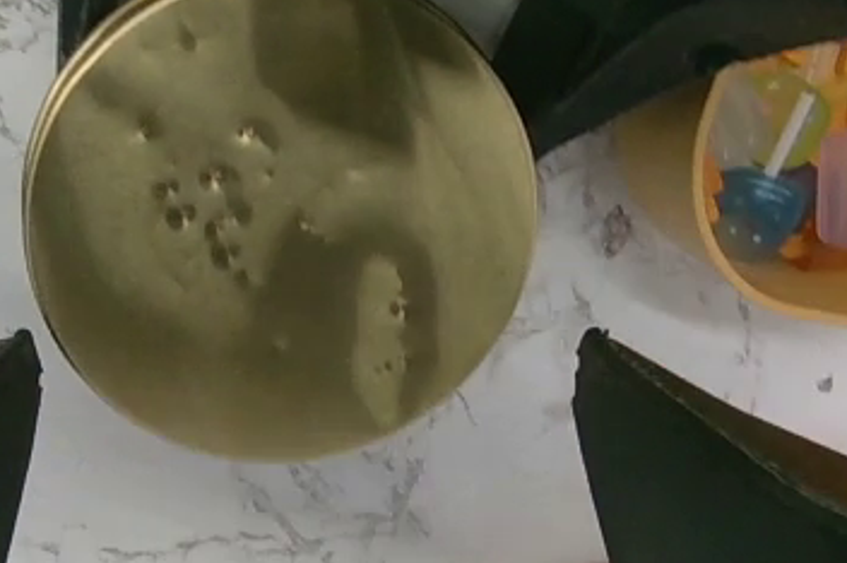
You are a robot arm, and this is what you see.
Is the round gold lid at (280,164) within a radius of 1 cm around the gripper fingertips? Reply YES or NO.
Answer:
NO.
